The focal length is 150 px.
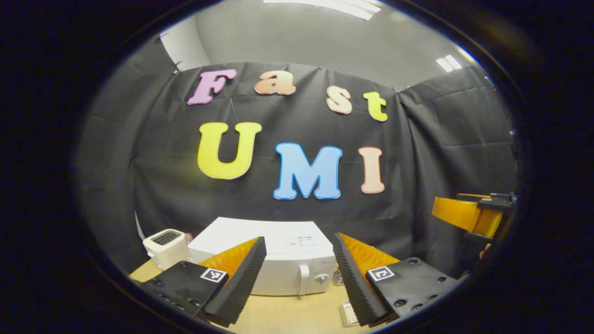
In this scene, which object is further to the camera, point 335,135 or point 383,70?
point 383,70

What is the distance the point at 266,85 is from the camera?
0.757 meters

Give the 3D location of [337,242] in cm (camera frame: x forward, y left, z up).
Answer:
(13.7, -4.3, -8.8)

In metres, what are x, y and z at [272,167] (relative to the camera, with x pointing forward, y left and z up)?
(0.713, 0.120, 0.018)

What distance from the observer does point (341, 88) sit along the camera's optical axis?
33.41 inches

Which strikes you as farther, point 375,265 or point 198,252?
point 198,252

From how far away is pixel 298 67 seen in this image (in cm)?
81.5

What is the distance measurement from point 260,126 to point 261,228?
0.550 m

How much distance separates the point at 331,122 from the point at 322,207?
1.759ft

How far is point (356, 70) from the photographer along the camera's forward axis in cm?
143.9

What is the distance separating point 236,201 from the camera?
0.658 metres

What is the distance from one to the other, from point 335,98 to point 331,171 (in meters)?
0.534

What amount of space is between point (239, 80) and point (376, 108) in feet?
3.164

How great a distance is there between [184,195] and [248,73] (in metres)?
0.922

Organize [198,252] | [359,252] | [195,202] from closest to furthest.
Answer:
1. [359,252]
2. [198,252]
3. [195,202]

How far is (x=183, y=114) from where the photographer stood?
24.77 inches

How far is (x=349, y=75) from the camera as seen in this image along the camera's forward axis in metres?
0.895

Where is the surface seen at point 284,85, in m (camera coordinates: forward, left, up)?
(0.774, 0.077, 0.593)

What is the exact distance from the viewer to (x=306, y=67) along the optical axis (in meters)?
0.829

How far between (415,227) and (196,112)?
1601 millimetres

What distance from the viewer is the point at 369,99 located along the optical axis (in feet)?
2.882

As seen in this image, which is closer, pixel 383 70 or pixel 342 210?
pixel 342 210

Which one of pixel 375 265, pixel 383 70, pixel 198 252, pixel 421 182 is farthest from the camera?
pixel 383 70
